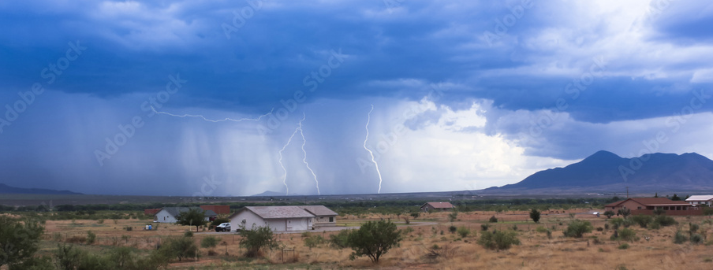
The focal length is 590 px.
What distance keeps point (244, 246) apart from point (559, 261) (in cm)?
1974

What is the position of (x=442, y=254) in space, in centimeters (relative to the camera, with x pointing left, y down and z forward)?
(-501, 697, 3443)

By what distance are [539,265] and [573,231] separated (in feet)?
78.0

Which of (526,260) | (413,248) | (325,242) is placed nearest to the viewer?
(526,260)

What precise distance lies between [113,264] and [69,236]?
33985mm

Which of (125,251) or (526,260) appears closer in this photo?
(125,251)

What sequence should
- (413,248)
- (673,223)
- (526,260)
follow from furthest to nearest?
(673,223) > (413,248) > (526,260)

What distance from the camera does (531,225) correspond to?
227ft

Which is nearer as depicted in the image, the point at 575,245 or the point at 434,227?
the point at 575,245

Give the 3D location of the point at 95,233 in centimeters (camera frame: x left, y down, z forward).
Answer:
(2688, 1017, 6063)

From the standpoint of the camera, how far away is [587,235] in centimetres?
5111

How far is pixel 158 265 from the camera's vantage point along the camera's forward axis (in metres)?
24.8

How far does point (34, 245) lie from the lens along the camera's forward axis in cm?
2505

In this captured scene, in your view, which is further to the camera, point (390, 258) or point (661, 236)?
point (661, 236)

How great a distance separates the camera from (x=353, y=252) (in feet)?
116

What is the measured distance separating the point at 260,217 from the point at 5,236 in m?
43.3

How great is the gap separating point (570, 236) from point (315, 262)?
26.0 meters

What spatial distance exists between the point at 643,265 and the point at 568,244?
15150mm

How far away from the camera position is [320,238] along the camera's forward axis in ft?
164

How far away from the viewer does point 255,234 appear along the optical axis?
123ft

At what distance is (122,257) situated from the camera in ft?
79.9

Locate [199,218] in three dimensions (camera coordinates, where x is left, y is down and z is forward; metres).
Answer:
(18.95, 10.12, 71.34)

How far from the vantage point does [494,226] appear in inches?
2627
